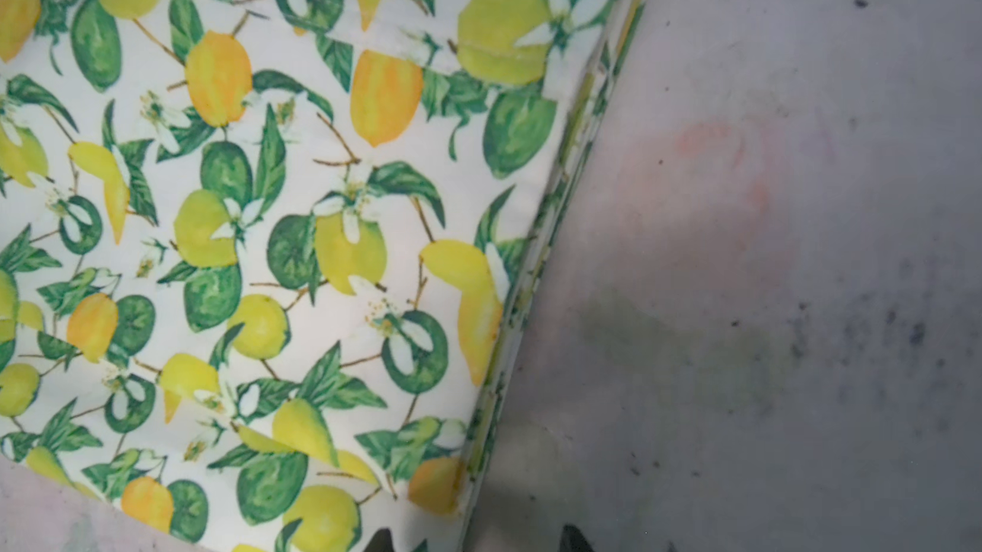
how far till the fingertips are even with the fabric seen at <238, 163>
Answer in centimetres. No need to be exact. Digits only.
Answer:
6
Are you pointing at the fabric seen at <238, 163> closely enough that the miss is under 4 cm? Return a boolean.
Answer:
False
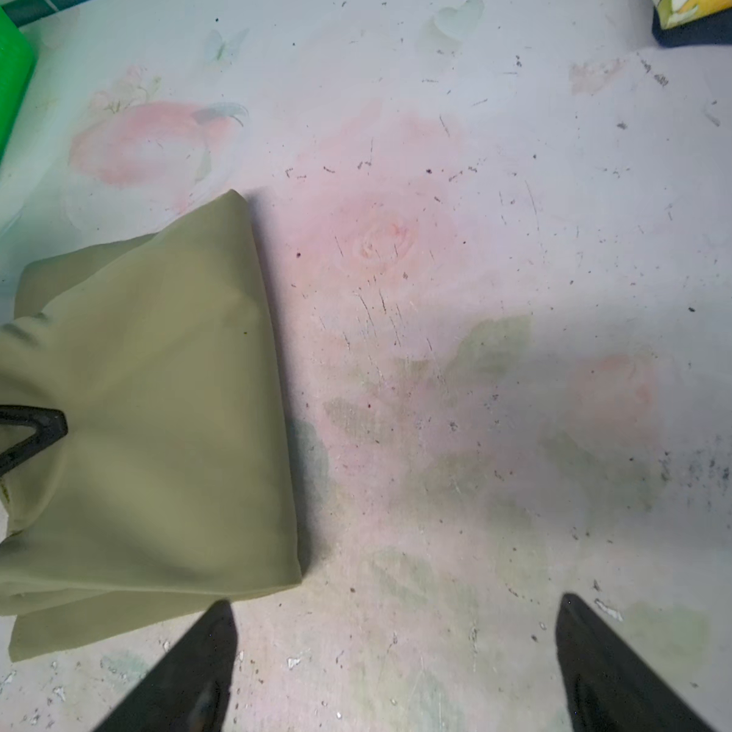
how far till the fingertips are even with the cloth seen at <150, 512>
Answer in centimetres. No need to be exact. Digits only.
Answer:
11
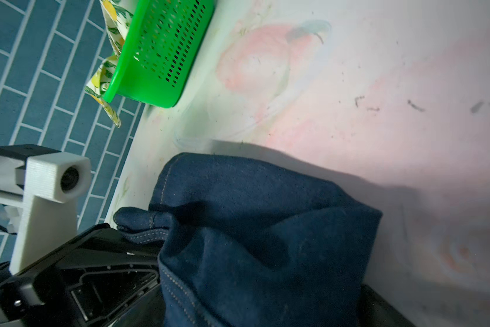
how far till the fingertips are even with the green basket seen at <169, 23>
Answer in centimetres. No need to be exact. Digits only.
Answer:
31
